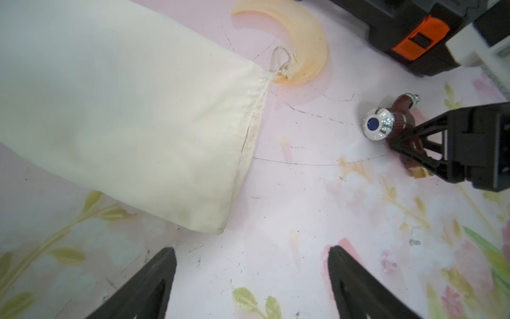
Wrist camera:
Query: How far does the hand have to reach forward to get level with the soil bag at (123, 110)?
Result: 5.1 in
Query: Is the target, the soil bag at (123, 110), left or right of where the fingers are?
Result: Left
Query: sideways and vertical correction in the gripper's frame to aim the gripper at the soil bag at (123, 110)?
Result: Left by 5.4 in, up by 1.6 in
